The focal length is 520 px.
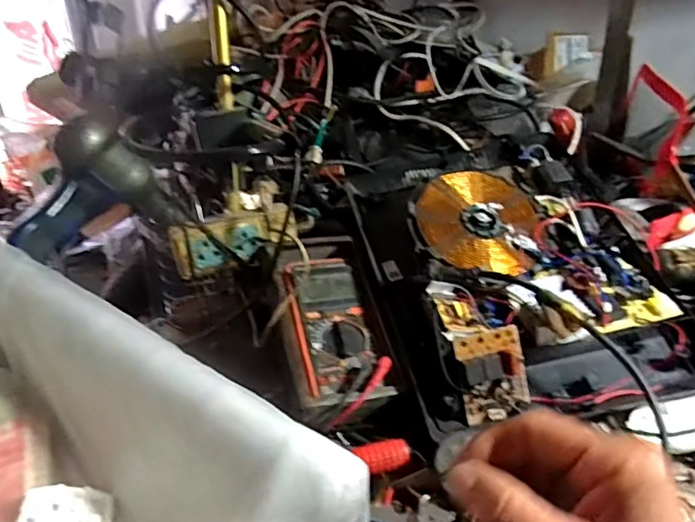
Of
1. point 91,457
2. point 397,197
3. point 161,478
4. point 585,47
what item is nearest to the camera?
point 161,478

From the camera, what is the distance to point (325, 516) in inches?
11.45

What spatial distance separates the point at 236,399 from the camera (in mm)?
328

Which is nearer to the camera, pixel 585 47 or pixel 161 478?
pixel 161 478

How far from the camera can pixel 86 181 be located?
49.2 centimetres

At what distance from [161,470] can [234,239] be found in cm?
28.0

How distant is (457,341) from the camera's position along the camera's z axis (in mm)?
447

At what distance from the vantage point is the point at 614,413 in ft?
1.458

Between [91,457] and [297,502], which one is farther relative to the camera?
[91,457]

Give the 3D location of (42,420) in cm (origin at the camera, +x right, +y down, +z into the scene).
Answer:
(-23.3, 12.2, 39.8)

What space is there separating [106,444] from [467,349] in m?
0.288

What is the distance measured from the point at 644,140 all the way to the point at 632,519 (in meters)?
0.750

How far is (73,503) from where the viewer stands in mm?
347

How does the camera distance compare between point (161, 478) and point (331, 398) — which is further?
point (331, 398)

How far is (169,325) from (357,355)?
0.267m

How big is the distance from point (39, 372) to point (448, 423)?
13.09 inches

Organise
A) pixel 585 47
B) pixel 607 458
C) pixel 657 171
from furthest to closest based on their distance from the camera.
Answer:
pixel 585 47, pixel 657 171, pixel 607 458

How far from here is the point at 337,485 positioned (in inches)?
11.52

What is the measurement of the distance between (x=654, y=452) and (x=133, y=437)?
0.303 m

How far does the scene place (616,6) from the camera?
593mm

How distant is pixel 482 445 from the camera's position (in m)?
0.240

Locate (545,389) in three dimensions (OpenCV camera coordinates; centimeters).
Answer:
(18.3, 11.8, 47.6)

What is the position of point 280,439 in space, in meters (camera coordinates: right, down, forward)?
(-0.040, 0.106, 0.309)
